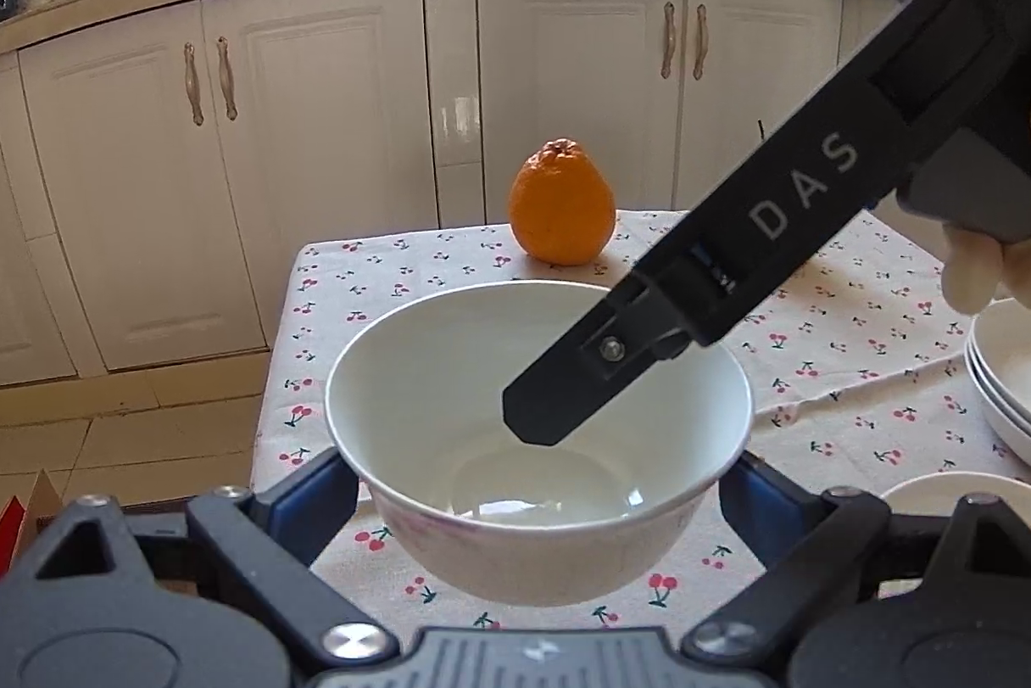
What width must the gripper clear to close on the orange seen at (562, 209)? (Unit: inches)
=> Around 3.1 inches across.
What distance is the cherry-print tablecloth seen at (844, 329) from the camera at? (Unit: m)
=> Estimated at 0.409 metres.
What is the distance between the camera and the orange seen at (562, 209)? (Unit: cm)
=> Its depth is about 45.2 centimetres.
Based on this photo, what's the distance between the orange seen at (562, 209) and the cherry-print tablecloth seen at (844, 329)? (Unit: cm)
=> The distance is about 22.0 centimetres.
